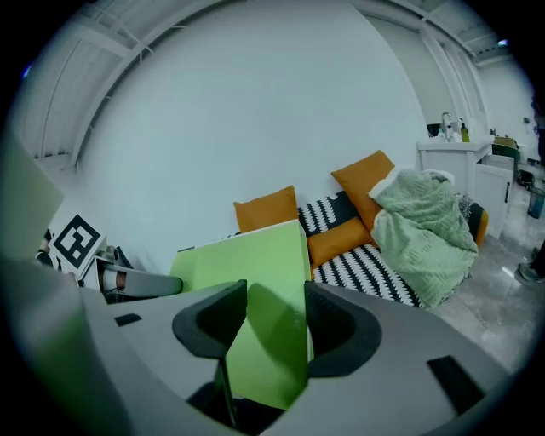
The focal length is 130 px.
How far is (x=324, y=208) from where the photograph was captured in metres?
0.754

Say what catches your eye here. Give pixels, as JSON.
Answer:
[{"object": "white counter", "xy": [451, 157]}]

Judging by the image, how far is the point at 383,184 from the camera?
526 mm

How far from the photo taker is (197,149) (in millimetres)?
724

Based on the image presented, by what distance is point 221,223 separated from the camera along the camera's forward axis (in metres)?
0.882

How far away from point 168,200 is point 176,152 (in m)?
0.379

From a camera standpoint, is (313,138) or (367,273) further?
(313,138)

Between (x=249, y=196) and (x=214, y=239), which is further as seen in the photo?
(x=214, y=239)

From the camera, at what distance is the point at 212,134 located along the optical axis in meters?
0.695

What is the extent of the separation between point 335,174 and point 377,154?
312mm

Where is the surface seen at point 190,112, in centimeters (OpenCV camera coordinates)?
(-57.8, -73.0, 64.0)

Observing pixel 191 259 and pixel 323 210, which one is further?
pixel 323 210

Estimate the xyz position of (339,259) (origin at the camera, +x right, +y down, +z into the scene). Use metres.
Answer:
(0.349, 0.218, 0.631)

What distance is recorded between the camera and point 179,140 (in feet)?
2.298

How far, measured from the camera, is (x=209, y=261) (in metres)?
0.133

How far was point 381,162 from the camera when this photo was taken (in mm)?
597

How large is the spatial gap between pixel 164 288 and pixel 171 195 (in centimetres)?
99.5

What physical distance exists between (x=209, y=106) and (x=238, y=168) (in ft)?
1.576
